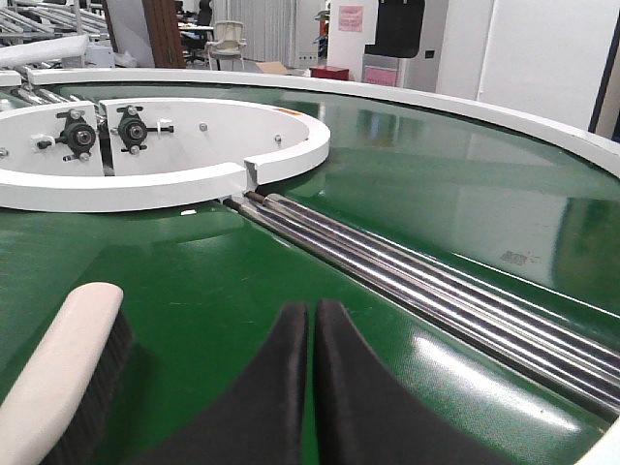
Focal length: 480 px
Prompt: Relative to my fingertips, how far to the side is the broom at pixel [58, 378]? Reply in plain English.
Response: Laterally, the broom at pixel [58, 378] lies away from the gripper tips by 13.2 centimetres left.

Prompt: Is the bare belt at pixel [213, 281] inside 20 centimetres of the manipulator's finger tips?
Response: No

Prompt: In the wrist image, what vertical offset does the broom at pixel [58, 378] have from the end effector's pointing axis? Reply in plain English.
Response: From the hand camera's perspective, the broom at pixel [58, 378] is offset from the gripper centerline by 10.1 centimetres down.

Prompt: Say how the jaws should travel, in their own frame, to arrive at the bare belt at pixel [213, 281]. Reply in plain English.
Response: Using the gripper's own axes, the move from the fingertips to the bare belt at pixel [213, 281] is 8.9 centimetres left, 15.1 centimetres down and 30.5 centimetres forward.

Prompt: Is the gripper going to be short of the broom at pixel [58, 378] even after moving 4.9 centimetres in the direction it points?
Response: Yes

